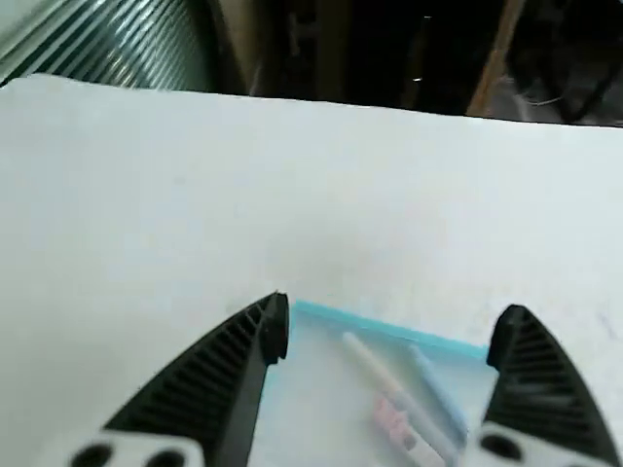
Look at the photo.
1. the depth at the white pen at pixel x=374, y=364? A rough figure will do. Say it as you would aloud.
Thirty-three centimetres.
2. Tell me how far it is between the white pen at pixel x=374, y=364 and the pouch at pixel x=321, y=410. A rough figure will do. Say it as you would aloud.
Five centimetres.
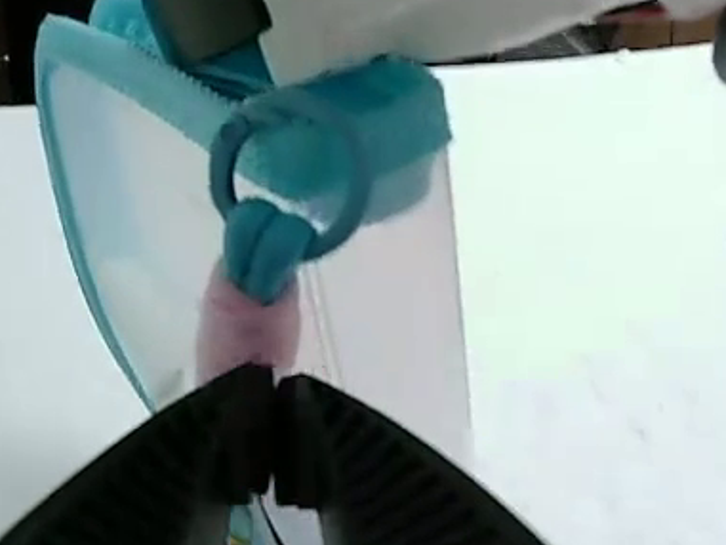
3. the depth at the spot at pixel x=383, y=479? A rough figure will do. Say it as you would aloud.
Eleven centimetres.
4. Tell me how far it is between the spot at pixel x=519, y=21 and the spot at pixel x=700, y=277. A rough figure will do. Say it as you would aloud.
Thirty-eight centimetres.
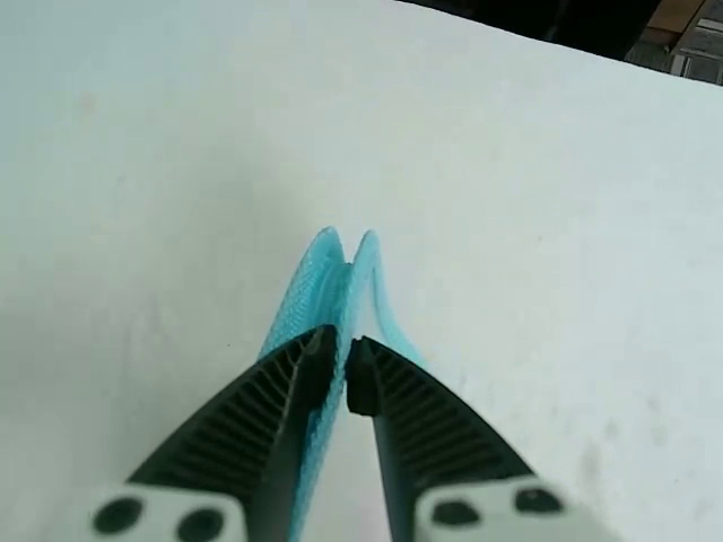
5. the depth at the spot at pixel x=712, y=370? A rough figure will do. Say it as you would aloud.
Twenty-six centimetres.
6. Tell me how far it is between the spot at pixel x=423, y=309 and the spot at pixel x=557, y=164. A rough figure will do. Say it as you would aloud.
Eleven centimetres.
